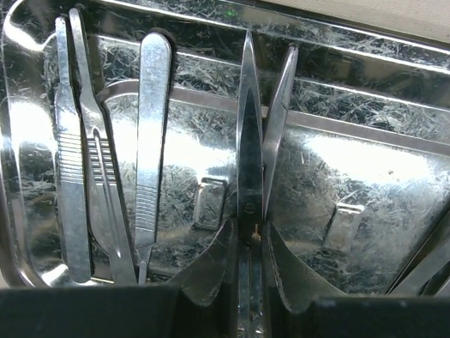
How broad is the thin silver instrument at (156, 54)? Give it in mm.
11mm
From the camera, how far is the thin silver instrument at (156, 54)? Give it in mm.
119mm
